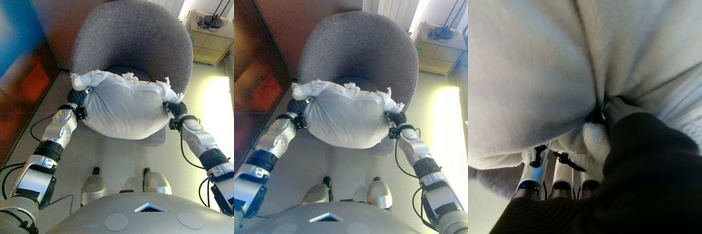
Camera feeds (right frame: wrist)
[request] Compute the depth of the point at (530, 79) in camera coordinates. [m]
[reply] 0.066
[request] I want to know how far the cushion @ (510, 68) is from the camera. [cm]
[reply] 6.2
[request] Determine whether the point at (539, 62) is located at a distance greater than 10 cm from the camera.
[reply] no
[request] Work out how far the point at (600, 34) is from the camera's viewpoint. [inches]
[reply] 2.5
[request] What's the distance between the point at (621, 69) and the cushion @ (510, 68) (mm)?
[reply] 51
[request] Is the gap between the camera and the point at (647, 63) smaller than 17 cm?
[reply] yes
